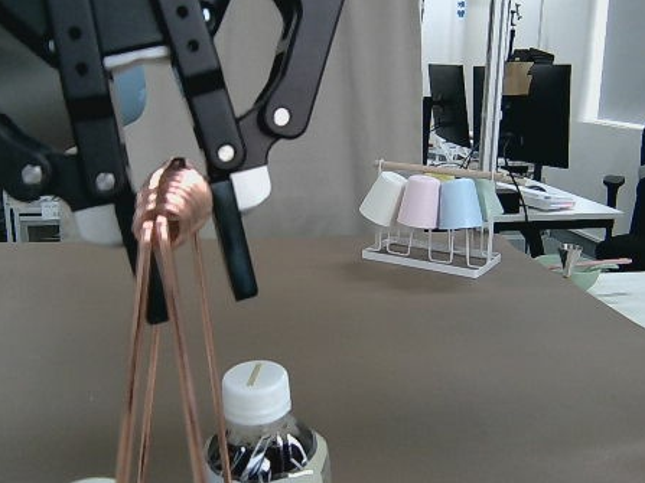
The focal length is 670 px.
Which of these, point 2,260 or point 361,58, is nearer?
point 2,260

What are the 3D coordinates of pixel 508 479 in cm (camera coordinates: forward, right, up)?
(59.0, 16.3, -20.9)

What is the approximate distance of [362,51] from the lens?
1928 mm

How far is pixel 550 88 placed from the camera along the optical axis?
6.904ft

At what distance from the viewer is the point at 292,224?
6.620ft

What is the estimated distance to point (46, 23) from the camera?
18.0cm

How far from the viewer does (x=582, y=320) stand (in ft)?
3.150

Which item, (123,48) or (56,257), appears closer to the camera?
(123,48)

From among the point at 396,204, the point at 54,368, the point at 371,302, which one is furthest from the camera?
the point at 396,204

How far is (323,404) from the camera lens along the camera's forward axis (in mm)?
714

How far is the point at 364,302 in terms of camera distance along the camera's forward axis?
1.026m

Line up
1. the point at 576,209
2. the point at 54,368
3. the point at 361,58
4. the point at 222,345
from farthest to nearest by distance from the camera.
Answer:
1. the point at 576,209
2. the point at 361,58
3. the point at 222,345
4. the point at 54,368

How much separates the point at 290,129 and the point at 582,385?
0.675 metres

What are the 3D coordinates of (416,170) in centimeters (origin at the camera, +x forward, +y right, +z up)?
(124.9, 17.6, 13.3)

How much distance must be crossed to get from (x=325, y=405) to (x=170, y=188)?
22.31 inches

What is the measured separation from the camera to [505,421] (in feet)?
2.251

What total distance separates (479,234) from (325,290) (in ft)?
1.353

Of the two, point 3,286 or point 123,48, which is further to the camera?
point 3,286

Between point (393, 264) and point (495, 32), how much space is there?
53.4cm

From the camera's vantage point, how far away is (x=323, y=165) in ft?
6.536

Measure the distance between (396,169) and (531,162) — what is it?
3.508ft

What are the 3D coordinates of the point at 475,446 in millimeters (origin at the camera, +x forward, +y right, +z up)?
(641, 146, -195)

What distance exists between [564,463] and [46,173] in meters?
0.569
